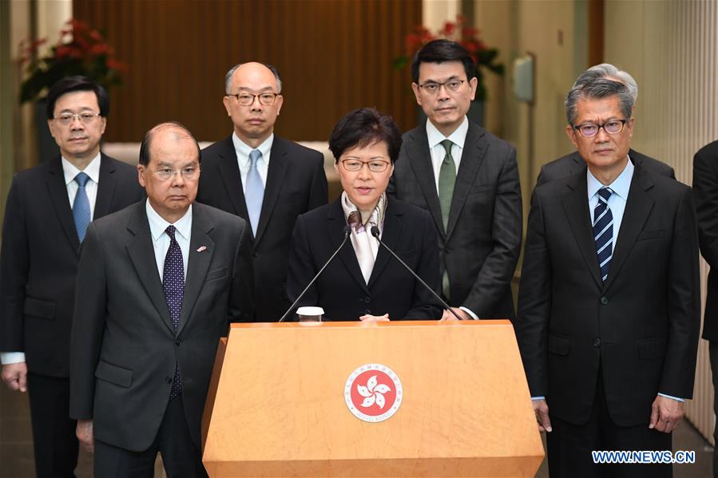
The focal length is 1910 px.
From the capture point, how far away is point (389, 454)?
183 inches

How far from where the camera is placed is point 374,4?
93.9 ft

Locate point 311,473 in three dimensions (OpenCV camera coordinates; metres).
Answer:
(-0.12, 0.57, 4.62)

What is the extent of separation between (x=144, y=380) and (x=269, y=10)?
23.6m

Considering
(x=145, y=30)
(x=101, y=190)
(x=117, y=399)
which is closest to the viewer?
(x=117, y=399)

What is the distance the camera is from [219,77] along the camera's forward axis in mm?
29289

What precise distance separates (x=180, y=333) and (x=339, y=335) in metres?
1.14

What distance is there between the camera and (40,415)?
726cm

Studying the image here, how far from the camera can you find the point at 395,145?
19.9 feet

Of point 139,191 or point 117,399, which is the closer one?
point 117,399

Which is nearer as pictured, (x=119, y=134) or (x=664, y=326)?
(x=664, y=326)

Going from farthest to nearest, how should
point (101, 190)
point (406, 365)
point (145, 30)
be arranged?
1. point (145, 30)
2. point (101, 190)
3. point (406, 365)

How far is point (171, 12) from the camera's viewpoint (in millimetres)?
28709

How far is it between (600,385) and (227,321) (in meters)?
1.19

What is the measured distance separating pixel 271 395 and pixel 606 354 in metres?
1.50

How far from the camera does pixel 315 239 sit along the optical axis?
6237 millimetres

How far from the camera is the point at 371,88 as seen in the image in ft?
95.2

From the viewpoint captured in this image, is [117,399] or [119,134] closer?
[117,399]

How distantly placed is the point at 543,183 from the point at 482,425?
7.35ft

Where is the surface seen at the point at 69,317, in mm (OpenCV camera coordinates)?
(-1082, 293, 7145)

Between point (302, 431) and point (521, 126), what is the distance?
45.9 ft

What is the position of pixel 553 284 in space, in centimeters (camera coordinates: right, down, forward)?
(62, 15, 610)

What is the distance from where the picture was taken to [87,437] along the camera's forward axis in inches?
235
